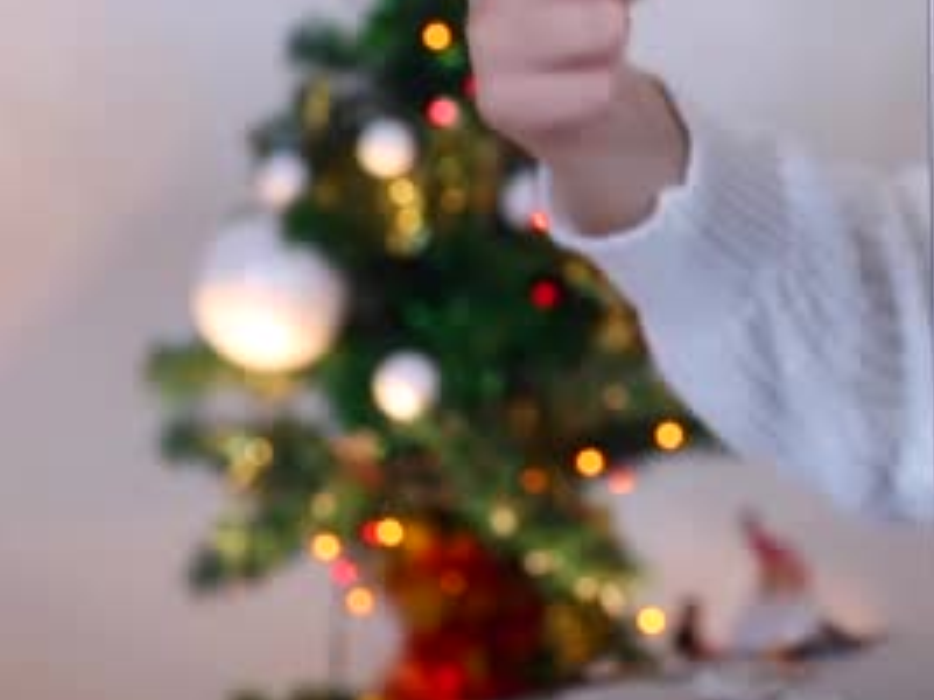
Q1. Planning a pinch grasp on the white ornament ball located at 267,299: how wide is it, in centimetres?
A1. The true width of the white ornament ball located at 267,299 is 7 centimetres.

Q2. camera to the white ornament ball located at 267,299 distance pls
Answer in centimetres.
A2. The white ornament ball located at 267,299 has a depth from the camera of 204 centimetres.

